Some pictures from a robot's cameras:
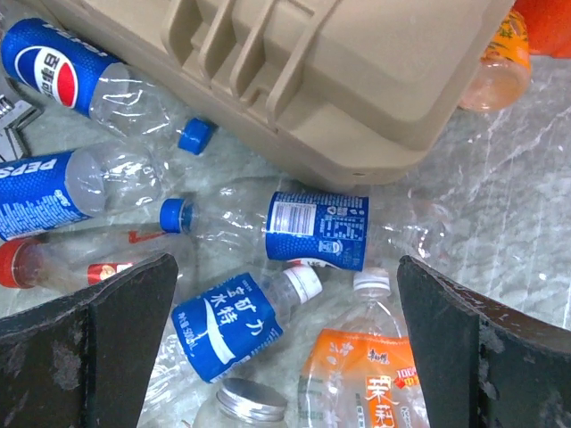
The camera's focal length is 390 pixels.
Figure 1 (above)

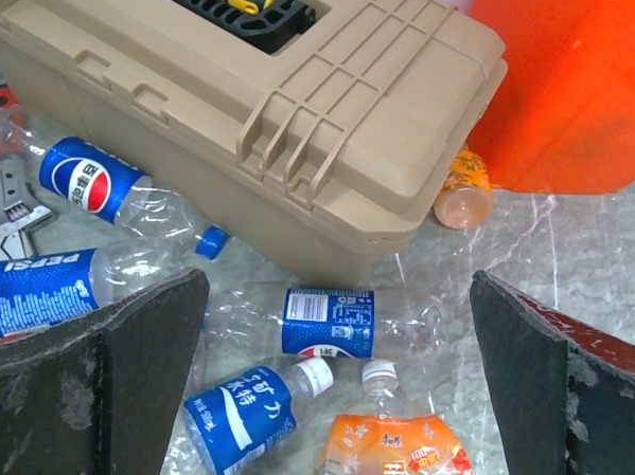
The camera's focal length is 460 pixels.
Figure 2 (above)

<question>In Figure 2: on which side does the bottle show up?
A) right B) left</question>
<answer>B</answer>
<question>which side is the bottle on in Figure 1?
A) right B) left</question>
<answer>B</answer>
